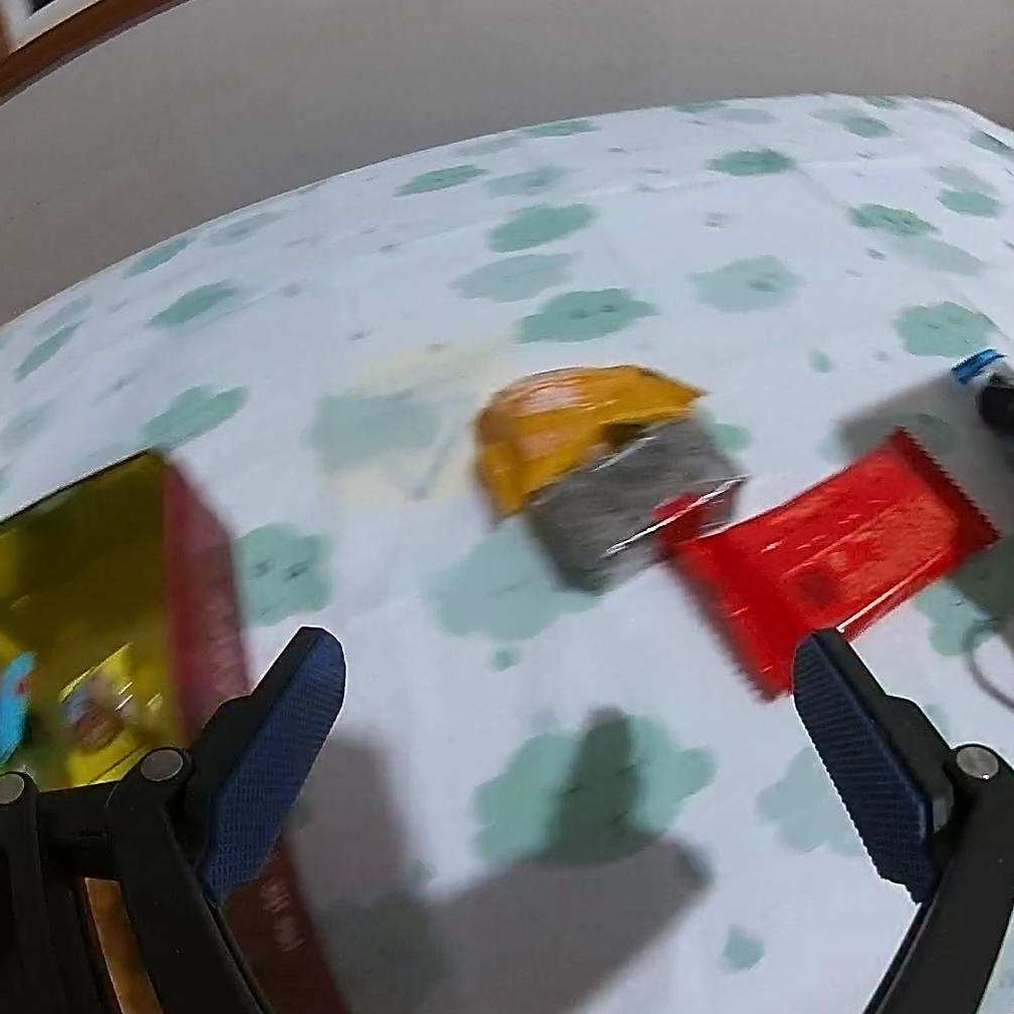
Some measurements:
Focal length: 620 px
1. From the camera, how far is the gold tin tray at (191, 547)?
18 centimeters
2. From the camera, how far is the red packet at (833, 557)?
19 centimeters
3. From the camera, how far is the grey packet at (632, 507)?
19 centimeters
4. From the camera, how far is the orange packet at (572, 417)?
22 centimeters
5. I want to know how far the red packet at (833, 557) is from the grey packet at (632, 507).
7 centimeters
